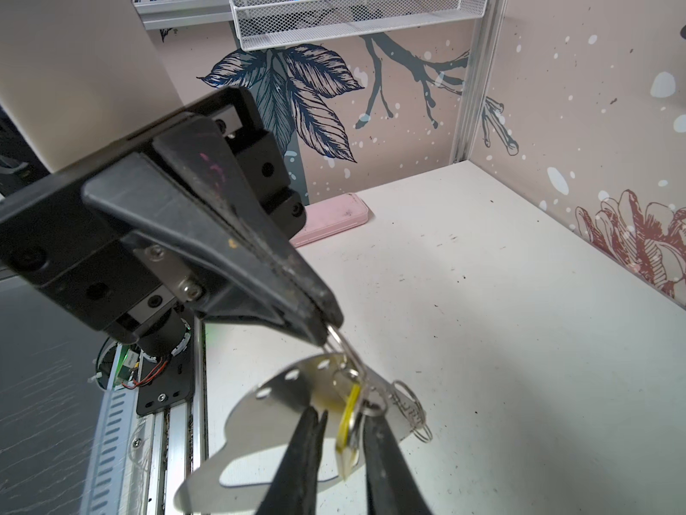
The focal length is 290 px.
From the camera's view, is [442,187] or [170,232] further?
[442,187]

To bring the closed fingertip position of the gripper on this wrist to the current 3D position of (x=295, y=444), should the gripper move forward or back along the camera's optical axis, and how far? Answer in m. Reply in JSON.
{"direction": "back", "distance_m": 0.020}

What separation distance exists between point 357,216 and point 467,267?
0.237 m

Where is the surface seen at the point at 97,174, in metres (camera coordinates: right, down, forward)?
(-0.074, -0.024, 0.087)

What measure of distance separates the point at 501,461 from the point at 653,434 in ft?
0.600

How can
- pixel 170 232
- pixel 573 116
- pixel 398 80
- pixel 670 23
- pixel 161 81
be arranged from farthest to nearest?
pixel 398 80
pixel 573 116
pixel 670 23
pixel 161 81
pixel 170 232

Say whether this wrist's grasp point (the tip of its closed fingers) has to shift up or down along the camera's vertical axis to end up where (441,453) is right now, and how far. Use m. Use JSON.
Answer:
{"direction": "down", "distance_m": 0.165}

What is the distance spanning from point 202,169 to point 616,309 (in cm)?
60.2

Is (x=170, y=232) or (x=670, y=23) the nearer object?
(x=170, y=232)

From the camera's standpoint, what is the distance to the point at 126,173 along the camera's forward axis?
0.282 ft

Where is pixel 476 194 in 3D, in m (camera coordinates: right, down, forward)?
(0.316, -0.139, 0.680)

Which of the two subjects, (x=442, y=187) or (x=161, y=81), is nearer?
(x=161, y=81)

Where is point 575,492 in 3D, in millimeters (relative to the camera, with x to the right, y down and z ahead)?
(246, 232, 310)

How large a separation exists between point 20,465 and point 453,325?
0.595 meters

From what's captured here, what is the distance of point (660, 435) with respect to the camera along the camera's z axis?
338 millimetres

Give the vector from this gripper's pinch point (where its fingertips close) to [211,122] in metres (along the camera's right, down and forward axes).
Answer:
(-0.044, -0.093, 0.005)

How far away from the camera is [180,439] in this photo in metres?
0.370

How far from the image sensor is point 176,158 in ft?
0.292

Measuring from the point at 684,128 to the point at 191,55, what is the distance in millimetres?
792

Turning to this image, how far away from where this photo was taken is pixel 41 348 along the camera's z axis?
0.470 meters

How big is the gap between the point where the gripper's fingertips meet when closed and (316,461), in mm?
18

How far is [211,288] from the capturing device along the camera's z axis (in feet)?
0.367

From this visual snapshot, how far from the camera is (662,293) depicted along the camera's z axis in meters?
0.492

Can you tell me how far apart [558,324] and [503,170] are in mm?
430

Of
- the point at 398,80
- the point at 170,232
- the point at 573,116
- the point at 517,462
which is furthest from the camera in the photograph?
the point at 398,80

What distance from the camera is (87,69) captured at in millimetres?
95

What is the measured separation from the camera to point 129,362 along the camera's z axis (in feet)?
1.445
